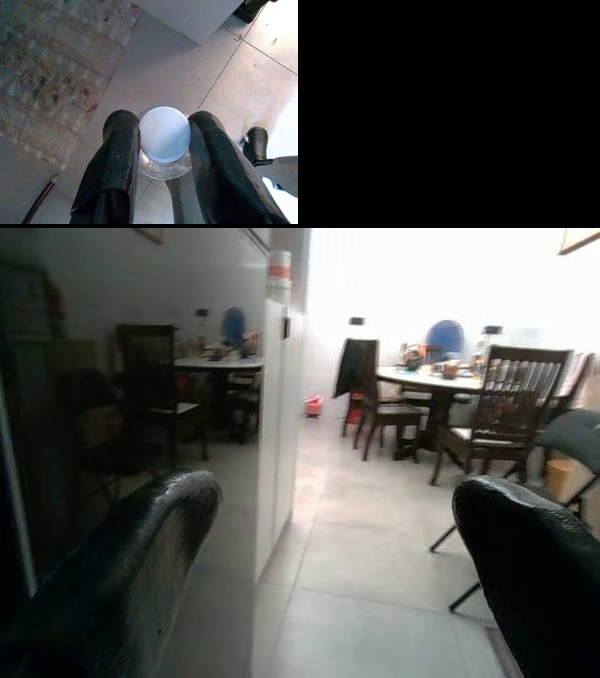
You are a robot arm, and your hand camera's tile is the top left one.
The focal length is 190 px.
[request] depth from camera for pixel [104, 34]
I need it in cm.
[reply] 62.9
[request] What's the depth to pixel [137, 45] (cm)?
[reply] 62.7
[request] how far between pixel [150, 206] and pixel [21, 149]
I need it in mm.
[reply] 525
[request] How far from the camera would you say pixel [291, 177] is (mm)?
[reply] 408
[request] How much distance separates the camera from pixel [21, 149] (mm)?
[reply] 696
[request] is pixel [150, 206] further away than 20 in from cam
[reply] Yes
